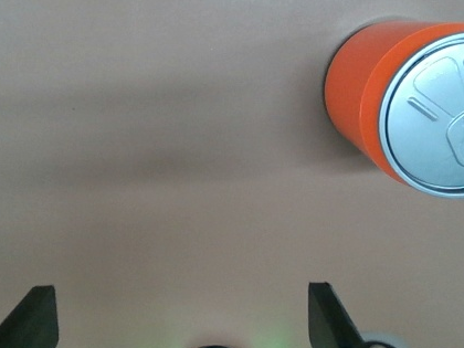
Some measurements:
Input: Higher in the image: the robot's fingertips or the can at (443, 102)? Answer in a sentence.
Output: In the image, the can at (443, 102) appears higher than the robot's fingertips.
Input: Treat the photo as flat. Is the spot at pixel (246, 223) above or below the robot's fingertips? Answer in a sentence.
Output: The spot at pixel (246, 223) appears above the robot's fingertips in the photo.
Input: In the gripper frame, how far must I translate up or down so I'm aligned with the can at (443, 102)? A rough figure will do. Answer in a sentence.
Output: In end-effector coordinates, the vertical delta from the gripper's pointing axis to the can at (443, 102) is 6 centimeters up.
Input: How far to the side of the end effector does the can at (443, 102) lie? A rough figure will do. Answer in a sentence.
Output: The horizontal offset in the image from the tool tip to the can at (443, 102) is 23 centimeters to the right.
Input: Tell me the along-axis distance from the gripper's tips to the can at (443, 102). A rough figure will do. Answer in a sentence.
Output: The forward offset of the can at (443, 102) from the gripper's fingertips along the approach axis is 24 centimeters.
